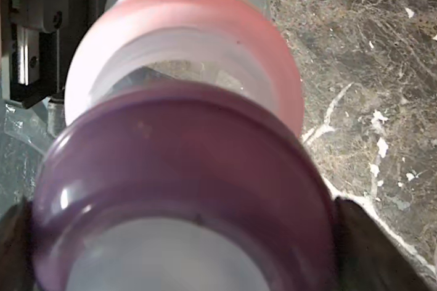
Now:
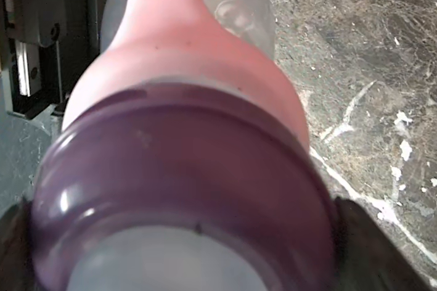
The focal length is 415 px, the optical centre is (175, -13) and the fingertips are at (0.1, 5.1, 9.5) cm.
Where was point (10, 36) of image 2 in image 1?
[13, 21]
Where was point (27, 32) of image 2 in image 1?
[31, 16]
